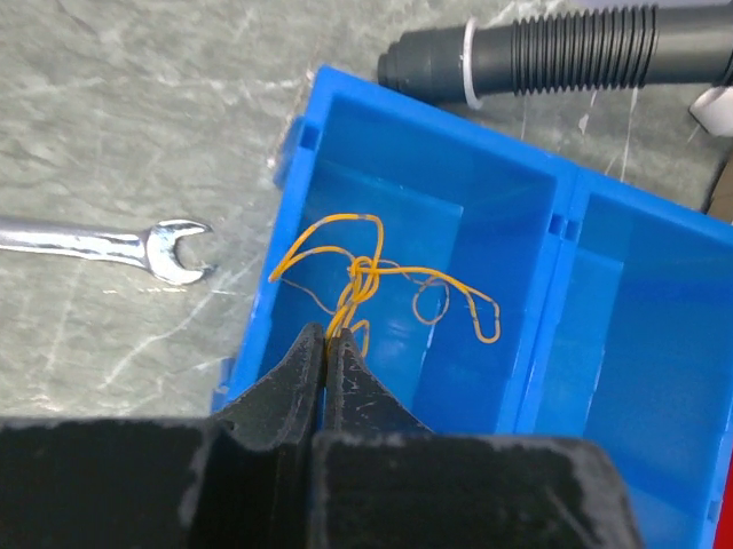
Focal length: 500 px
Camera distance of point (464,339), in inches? about 12.7 inches
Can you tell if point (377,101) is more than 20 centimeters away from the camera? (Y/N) Y
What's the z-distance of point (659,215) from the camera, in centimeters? about 29.2 centimeters
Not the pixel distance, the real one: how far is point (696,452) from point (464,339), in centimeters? about 16.2 centimeters
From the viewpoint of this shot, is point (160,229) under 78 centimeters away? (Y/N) Y
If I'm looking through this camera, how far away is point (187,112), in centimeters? about 32.7 centimeters
